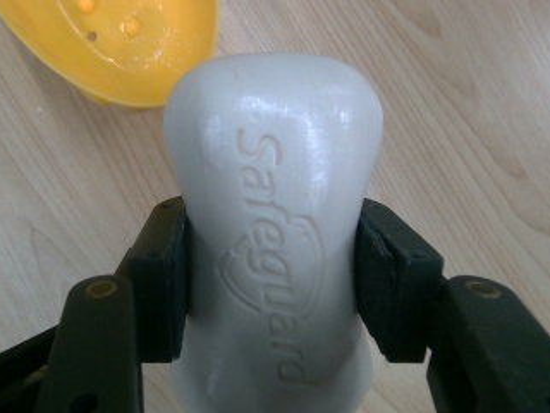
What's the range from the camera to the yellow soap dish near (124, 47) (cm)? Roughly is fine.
I'd say 16 centimeters.

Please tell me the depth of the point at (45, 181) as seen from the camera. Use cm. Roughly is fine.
I'd estimate 17 centimeters.

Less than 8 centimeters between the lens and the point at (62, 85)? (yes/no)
No

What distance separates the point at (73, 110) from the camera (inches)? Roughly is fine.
It's 7 inches away.

